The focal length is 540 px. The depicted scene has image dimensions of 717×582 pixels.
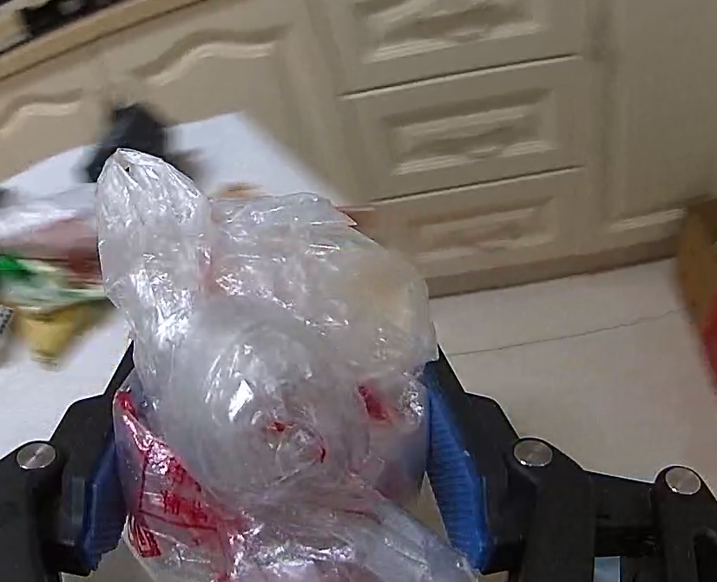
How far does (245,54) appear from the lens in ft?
2.527

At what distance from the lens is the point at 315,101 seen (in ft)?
2.727

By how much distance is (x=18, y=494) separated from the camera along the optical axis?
0.195 feet

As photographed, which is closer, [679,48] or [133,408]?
[133,408]

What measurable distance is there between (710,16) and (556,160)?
15.65 inches

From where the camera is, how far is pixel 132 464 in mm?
81

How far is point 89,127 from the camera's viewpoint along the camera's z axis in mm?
866

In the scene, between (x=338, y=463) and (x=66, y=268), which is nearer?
(x=338, y=463)

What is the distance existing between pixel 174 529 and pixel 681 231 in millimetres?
1124

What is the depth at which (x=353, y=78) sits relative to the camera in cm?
80.0

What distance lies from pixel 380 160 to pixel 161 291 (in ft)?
2.799

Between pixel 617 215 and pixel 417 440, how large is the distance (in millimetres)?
1035

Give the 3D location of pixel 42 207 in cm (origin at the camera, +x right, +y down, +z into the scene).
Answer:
(-19.7, -4.8, 29.2)

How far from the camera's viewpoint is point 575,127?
0.846 metres

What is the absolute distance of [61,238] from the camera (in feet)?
0.941

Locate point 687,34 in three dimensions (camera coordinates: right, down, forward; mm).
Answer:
(575, -395, 701)

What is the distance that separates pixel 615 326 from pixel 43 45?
3.988ft

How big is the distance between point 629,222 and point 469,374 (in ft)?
1.464

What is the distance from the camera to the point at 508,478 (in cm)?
7.7

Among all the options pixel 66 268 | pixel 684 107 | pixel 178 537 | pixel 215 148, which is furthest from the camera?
pixel 684 107

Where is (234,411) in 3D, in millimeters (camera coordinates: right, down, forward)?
(-18, 19, 79)

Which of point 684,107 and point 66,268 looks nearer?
point 66,268

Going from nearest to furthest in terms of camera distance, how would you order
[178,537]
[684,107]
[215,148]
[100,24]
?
[178,537]
[215,148]
[100,24]
[684,107]
